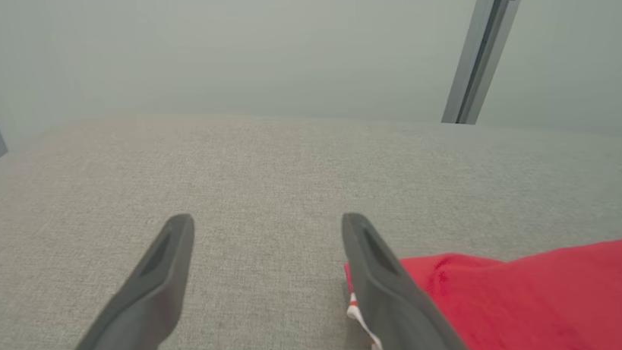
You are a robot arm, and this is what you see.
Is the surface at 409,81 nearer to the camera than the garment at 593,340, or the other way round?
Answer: garment at 593,340
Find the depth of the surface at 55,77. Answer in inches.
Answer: 26.6
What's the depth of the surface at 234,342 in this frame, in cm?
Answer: 17.5
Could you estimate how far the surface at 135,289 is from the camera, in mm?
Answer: 70
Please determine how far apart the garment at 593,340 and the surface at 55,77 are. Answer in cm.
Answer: 83.5
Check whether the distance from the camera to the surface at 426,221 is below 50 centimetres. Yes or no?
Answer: Yes.
